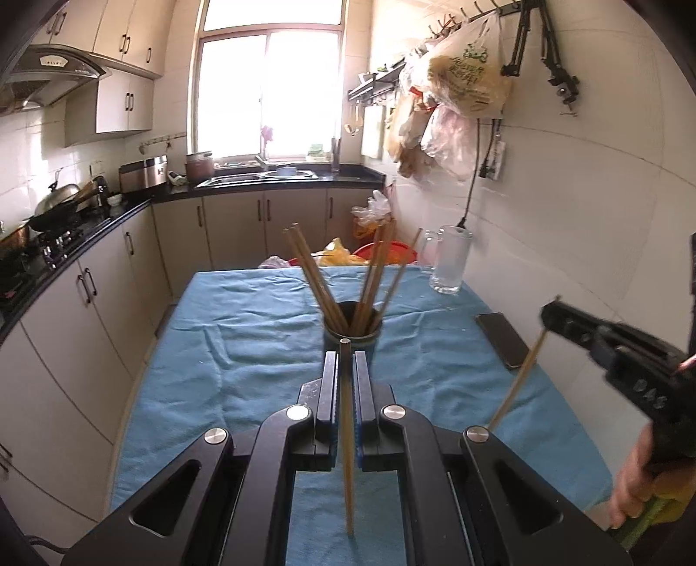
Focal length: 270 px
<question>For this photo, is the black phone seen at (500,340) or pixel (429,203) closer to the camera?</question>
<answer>black phone seen at (500,340)</answer>
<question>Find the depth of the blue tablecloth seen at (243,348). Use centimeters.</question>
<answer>41.9</answer>
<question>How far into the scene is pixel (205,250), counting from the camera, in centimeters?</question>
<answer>149.8</answer>
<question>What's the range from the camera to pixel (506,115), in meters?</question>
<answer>0.524</answer>
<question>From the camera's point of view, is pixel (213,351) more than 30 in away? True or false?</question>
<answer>False</answer>
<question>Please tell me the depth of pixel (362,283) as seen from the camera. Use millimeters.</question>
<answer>638</answer>
